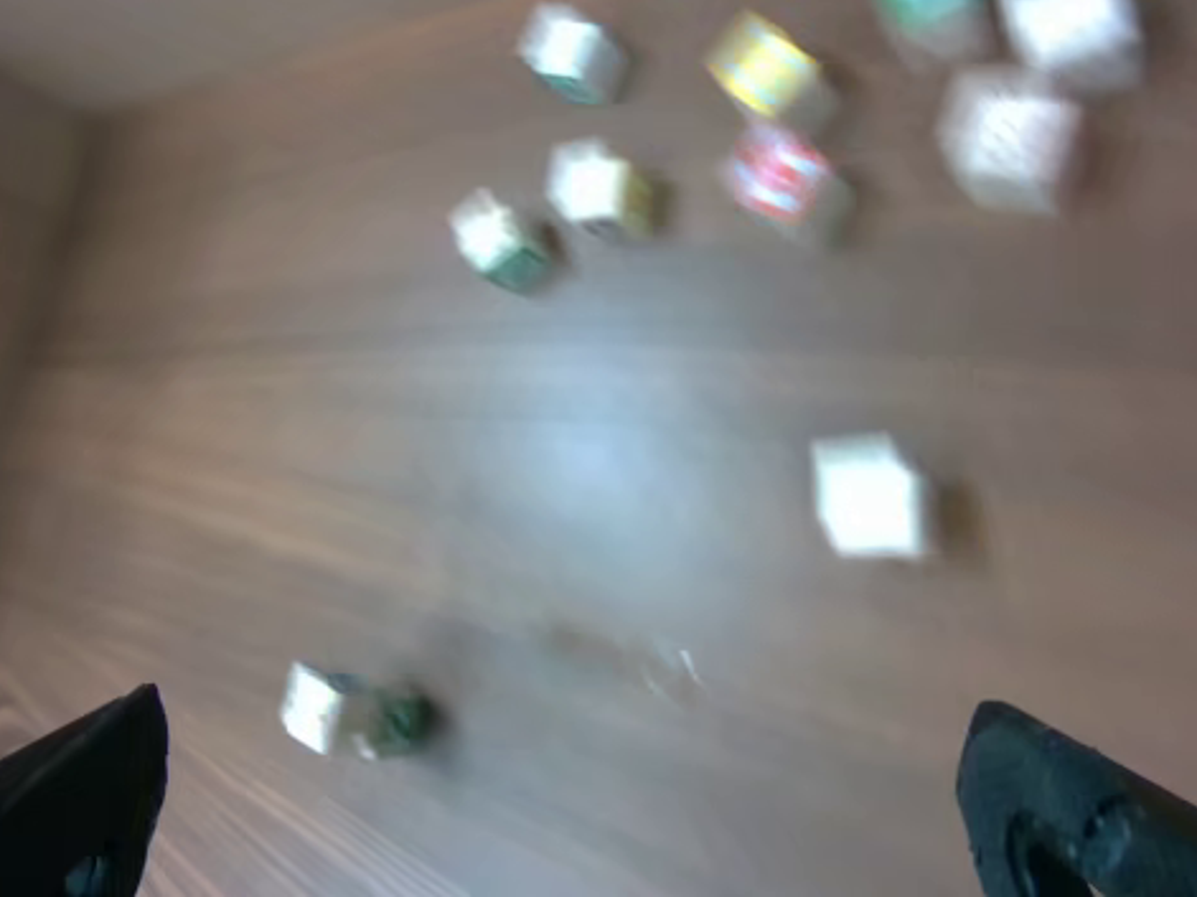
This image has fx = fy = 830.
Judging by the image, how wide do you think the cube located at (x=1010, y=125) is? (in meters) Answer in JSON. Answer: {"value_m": 0.06}
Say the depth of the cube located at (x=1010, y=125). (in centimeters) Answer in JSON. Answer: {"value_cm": 30}
